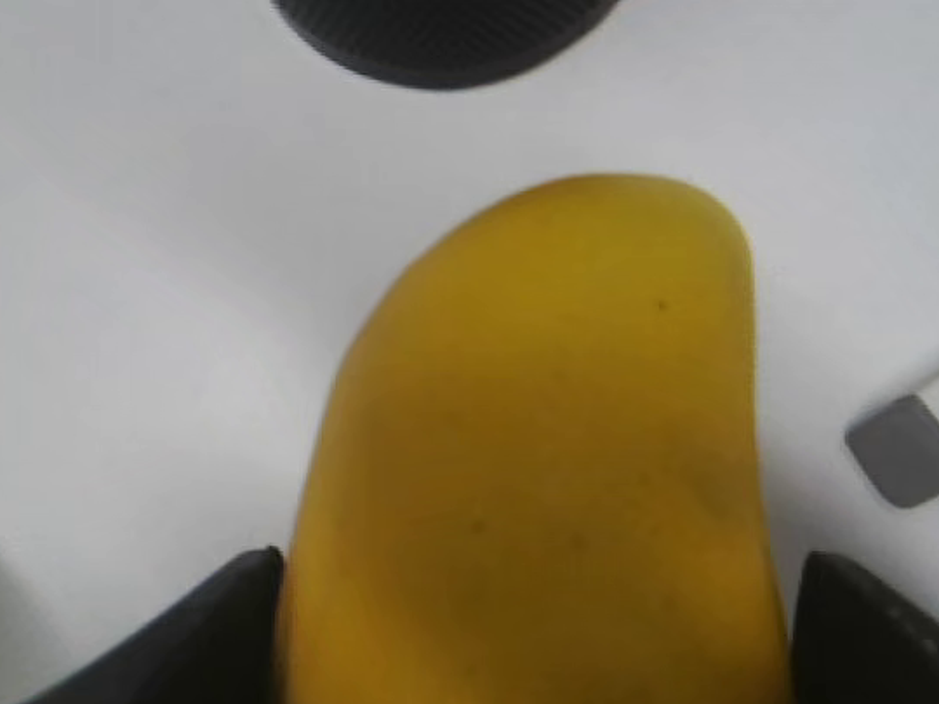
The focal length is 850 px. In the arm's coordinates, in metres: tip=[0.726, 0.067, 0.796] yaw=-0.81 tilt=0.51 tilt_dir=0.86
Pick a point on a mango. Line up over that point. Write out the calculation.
Mango: at (487, 661)
Going straight down, the gripper lands at: (536, 612)
Error right in the image ≈ -0.003 m
Error up in the image ≈ 0.000 m
Image right, in the arm's axes = (cos(yaw), sin(yaw)) = (cos(-0.81), sin(-0.81)) = (0.689, -0.724)
Image up, in the arm's axes = (-sin(yaw), cos(yaw)) = (0.724, 0.689)
Move = error right × image right + error up × image up = -0.003 × (0.689, -0.724) + 0.000 × (0.724, 0.689) = (-0.002, 0.002) m
Goal = tip + move = (0.726, 0.067) + (-0.002, 0.002) = (0.724, 0.069) m
Length of the move = √((-0.002)² + 0.002²) = 0.003 m
Lined up before moving (within 0.02 m)? 0.003 < 0.02, so yes
